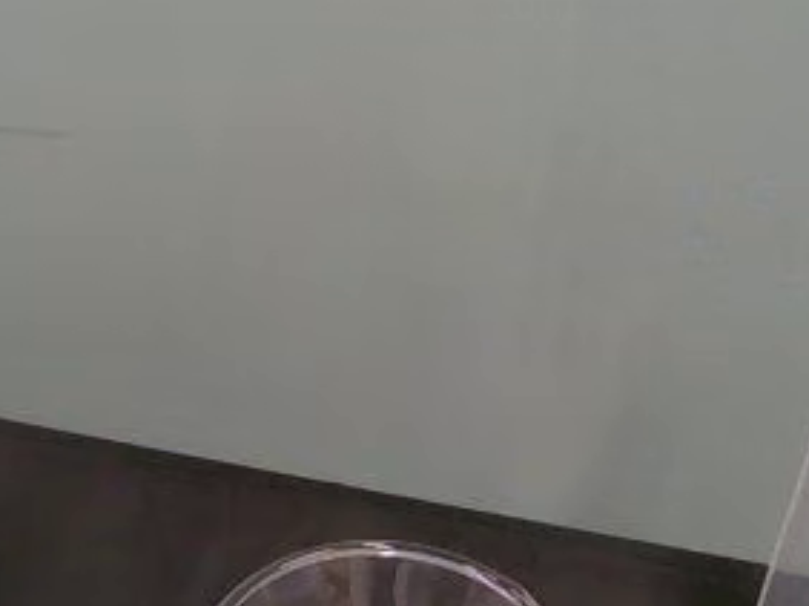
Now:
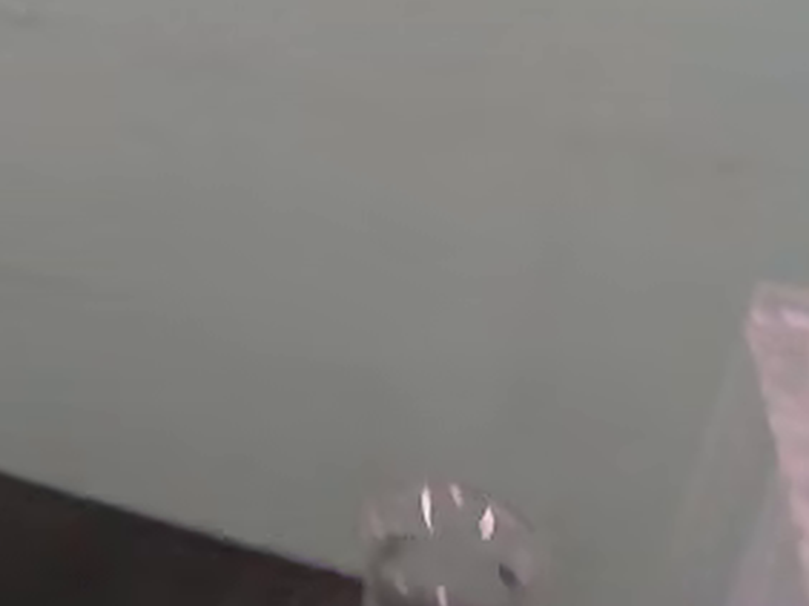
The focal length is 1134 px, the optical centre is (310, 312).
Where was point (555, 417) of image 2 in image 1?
[630, 215]
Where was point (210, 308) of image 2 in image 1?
[198, 134]
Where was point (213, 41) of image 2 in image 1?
out of view
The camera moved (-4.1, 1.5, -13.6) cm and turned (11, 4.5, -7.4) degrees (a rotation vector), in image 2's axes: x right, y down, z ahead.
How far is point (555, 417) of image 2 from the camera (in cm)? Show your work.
In image 1: (630, 215)
Lens distortion: small
Corrected for the turn = (630, 215) rotated by (-11, -4.5, 7.4) degrees = (533, 469)
Shift in y = 469 - 417 = 52 px
Pixels from centre = 469 - 312 = 157 px
Depth = (focal length · move down - pixels from centre · move ahead) / shift = (1134 · 1.5 - 157 · (-13.6)) / 52 = (1701 - (-2135.2)) / 52 = 3836.2 / 52 = 73.8 cm
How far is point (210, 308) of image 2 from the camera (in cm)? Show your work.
In image 1: (198, 134)
Lens distortion: small
Corrected for the turn = (198, 134) rotated by (-11, -4.5, 7.4) degrees = (119, 333)
Shift in x = 119 - 210 = -91 px
Pixels from centre = 119 - 310 = -191 px
Depth = (focal length · move right - pixels from centre · move ahead) / shift = (1134 · (-4.1) - (-191) · (-13.6)) / (-91) = (-4649.4 - 2597.6) / (-91) = -7247 / (-91) = 79.6 cm
